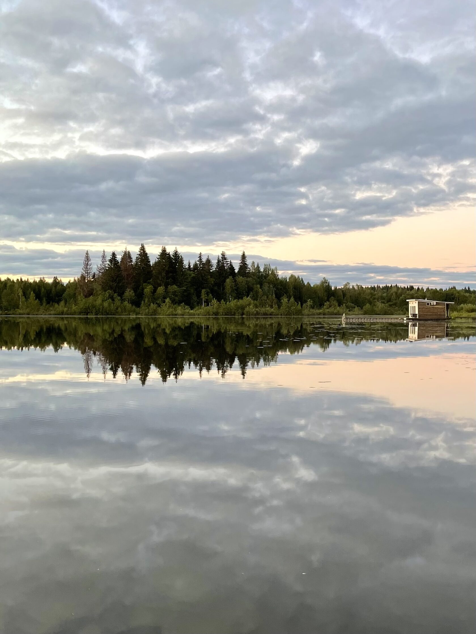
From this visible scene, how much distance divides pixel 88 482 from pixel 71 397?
22.6 ft

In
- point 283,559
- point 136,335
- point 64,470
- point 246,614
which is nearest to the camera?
point 246,614

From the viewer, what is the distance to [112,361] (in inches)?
864

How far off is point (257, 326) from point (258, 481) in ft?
174

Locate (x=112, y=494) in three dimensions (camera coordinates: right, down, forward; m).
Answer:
(-1.71, 2.42, 6.78)

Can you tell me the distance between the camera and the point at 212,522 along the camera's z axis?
233 inches

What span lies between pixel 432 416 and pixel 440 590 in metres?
7.37

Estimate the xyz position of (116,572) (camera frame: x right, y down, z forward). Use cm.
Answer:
(-120, 251, 489)

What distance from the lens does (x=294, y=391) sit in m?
14.7

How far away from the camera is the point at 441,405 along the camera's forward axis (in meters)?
12.8

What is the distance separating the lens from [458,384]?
15.9 meters

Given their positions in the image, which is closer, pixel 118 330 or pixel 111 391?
pixel 111 391

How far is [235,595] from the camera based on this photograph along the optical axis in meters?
4.57

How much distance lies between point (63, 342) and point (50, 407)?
21407 mm

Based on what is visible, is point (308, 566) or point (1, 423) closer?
point (308, 566)

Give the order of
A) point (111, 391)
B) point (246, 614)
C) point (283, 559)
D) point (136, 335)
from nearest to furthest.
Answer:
point (246, 614), point (283, 559), point (111, 391), point (136, 335)

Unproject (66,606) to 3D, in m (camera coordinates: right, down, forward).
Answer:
(-1.52, 2.58, 4.43)

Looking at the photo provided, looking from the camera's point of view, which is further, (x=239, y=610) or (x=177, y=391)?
(x=177, y=391)

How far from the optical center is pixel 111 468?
7.88 m

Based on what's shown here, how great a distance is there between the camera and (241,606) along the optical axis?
442 centimetres

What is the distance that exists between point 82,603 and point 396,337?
38.0m

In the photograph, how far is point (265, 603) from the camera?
4.47m

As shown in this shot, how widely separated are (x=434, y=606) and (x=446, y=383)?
1267 cm
